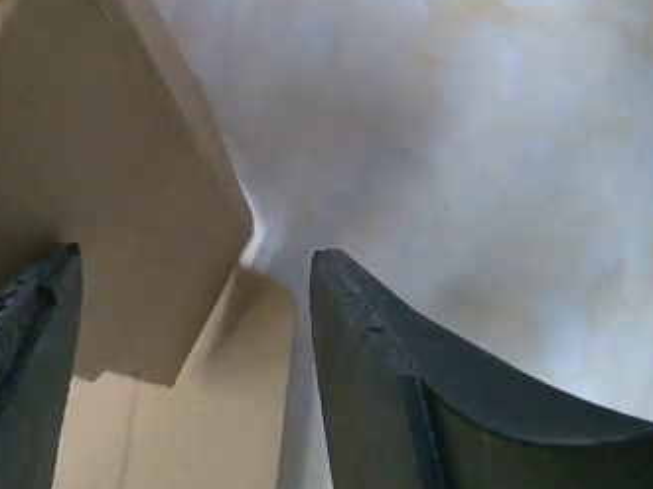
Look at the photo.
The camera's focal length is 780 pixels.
1. What's the z-distance of the surface at (580, 273) from the camera (millimeters)?
264 mm
2. So how far away from us is the surface at (358, 48) in this picture (millimeters)?
276 mm
3. Compute the depth of the surface at (436, 227) in camera coordinates. Use millimeters.
269 mm
4. Report the depth value at the surface at (123, 227). Use millimeters.
171 mm
